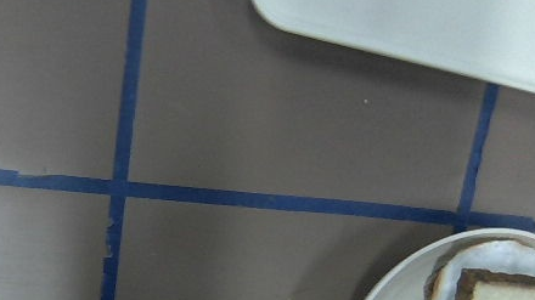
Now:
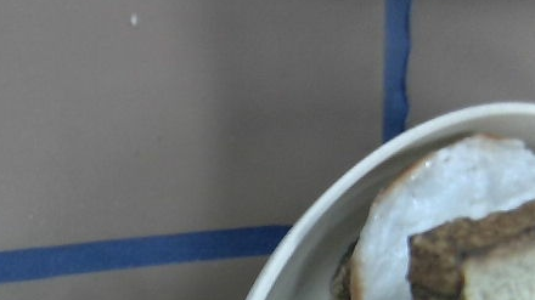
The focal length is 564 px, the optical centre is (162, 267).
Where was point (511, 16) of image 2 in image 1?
out of view
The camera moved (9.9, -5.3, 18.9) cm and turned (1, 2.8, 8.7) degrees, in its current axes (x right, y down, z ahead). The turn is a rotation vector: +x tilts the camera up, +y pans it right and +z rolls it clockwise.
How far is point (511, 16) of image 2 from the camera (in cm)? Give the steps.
In image 1: out of view, so can't triangulate
Depth by eye ~ 20.4 cm
